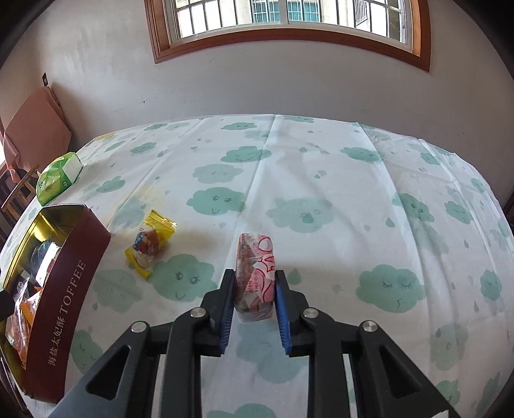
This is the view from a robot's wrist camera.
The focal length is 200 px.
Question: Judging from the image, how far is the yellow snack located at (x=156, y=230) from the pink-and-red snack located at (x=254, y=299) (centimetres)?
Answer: About 11 cm

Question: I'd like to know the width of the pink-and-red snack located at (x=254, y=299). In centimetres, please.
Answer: About 2 cm

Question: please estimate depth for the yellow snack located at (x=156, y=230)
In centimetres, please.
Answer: About 16 cm

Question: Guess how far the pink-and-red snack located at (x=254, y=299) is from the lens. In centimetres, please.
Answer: About 10 cm

